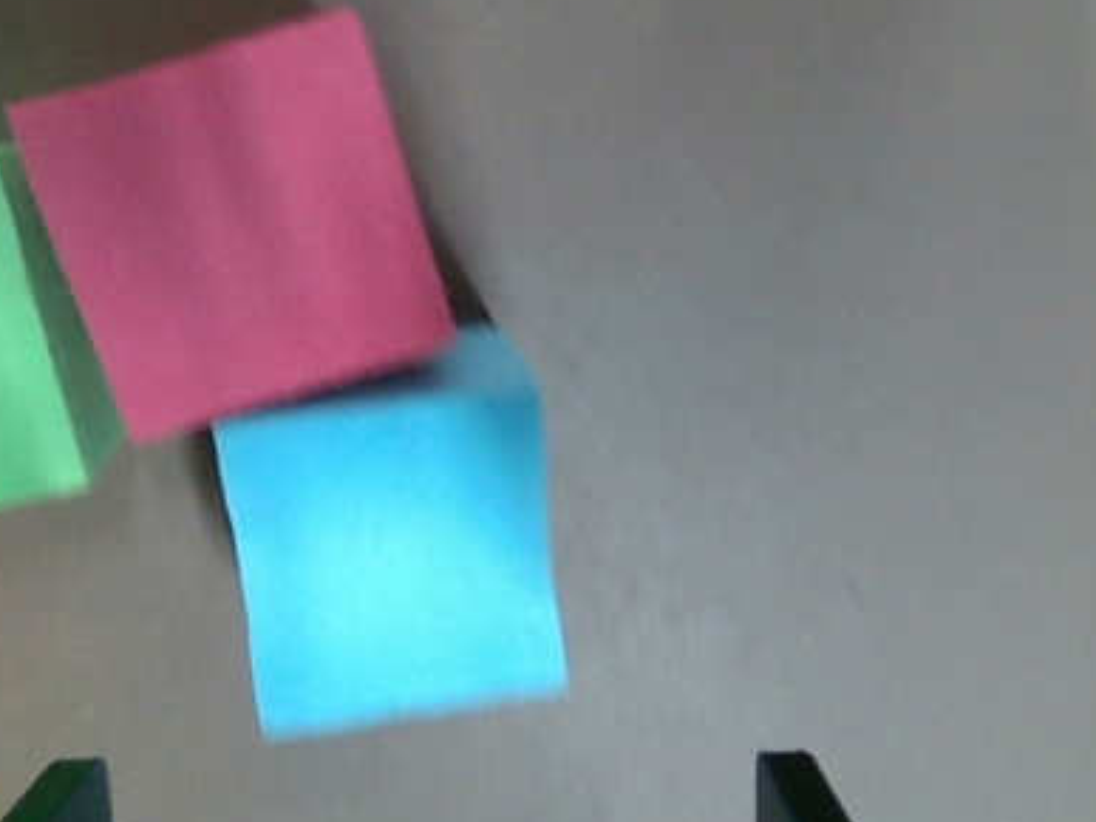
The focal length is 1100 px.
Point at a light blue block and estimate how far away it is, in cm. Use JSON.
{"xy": [392, 525], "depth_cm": 19.3}
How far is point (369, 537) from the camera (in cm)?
19.3
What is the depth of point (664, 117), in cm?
24.5
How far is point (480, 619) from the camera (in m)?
0.199
